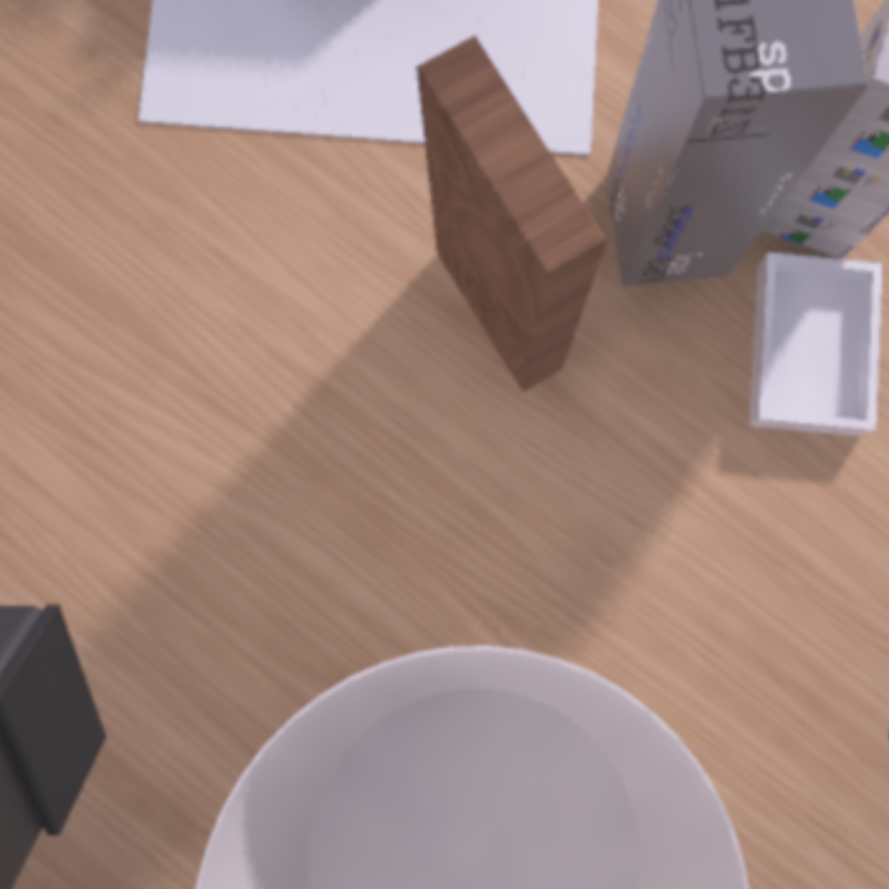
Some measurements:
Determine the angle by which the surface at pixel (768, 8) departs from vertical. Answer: about 90 deg
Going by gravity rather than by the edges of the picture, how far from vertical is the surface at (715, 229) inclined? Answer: about 0 deg
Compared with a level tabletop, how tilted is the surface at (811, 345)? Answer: about 0 deg
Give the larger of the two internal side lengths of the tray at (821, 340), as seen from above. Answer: about 9.2 centimetres
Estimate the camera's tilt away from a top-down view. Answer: about 11 deg
